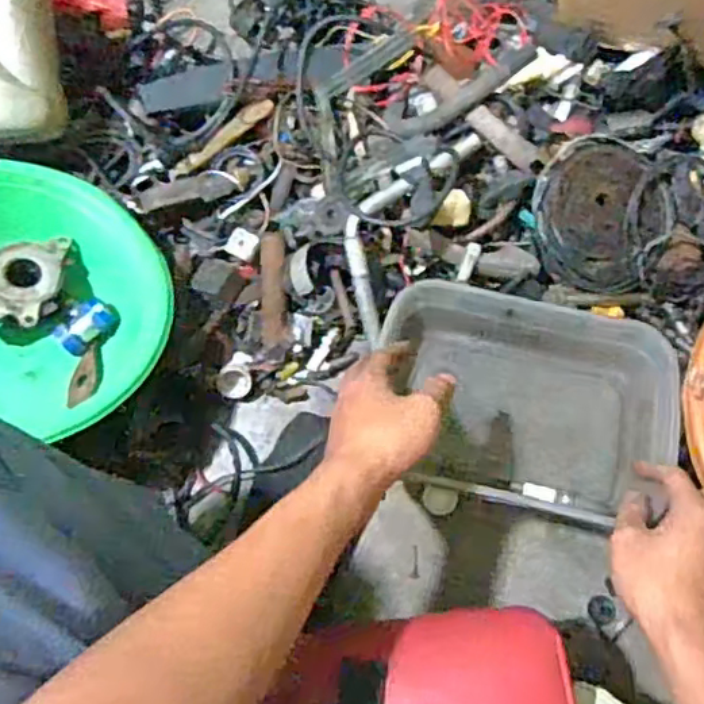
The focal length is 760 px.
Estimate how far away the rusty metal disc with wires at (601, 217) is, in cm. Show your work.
Edges: (600, 136), (600, 296)
True size ≈ 14.4 cm
Apparent size = 296 − 136 = 160 px
Depth = focal length × true size / apparent size = 760 × 14.4 / 160 = 68.4 cm
